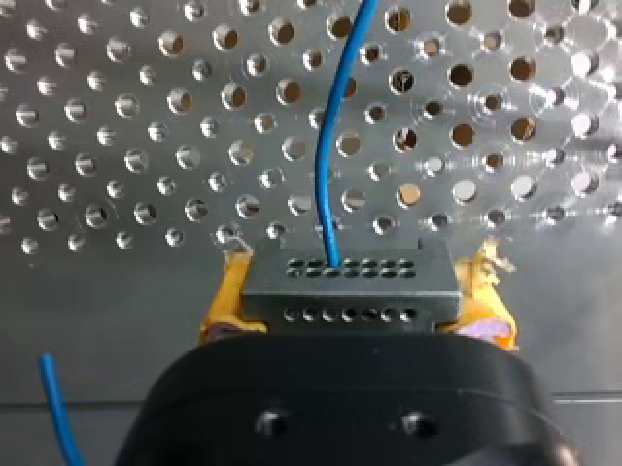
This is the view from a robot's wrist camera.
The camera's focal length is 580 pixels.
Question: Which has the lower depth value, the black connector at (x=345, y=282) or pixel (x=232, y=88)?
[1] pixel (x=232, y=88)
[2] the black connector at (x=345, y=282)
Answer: 2

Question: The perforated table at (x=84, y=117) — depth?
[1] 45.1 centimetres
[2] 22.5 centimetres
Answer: 2

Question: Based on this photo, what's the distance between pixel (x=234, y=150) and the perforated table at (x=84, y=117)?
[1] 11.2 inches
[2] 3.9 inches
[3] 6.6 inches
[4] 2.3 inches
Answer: 4

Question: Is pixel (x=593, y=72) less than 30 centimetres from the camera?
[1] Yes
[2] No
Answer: 1

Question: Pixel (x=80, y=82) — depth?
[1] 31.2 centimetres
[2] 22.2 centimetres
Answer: 2

